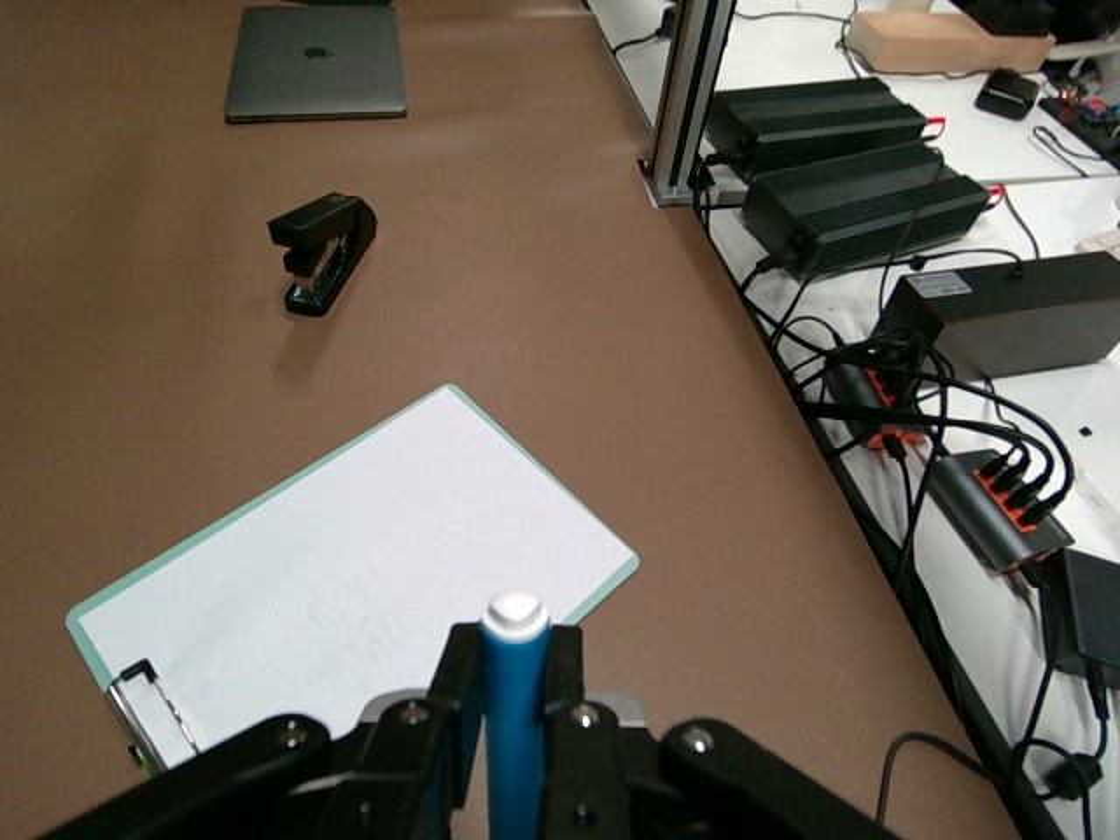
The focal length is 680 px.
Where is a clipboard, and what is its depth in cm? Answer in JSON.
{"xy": [312, 604], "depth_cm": 44.4}
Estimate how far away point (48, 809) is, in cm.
36.4
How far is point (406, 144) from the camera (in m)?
0.799
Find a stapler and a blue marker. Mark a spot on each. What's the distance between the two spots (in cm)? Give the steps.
Stapler: pixel (324, 235), depth ≈ 59.2 cm
Blue marker: pixel (515, 622), depth ≈ 14.3 cm
Offset in the image plane ≈ 28.7 cm
Depth offset = 59.2 - 14.3 = 44.9 cm
Total distance = sqrt(offset in the image plane^2 + depth offset^2) = sqrt(28.7^2 + 44.9^2) = 53.3 cm
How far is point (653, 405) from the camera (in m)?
0.578
